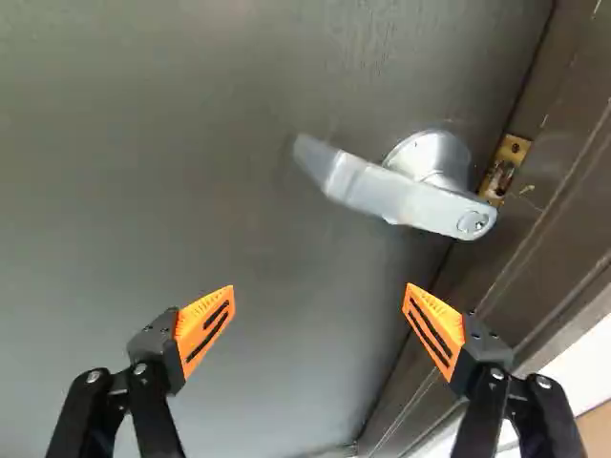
Query: How much is the distance from the point at (445,315) to the point at (566,249) (centimeters)?
Result: 10.8
Query: Measure how much further back the point at (445,315) is relative to the point at (93,437). (in centimeters)
Result: 5.6
Query: What is the depth value of the point at (566,249) (centimeters)?
Result: 15.6
Query: I want the one farther from the camera, the point at (474,286) or the point at (164,345).
Result: point at (474,286)
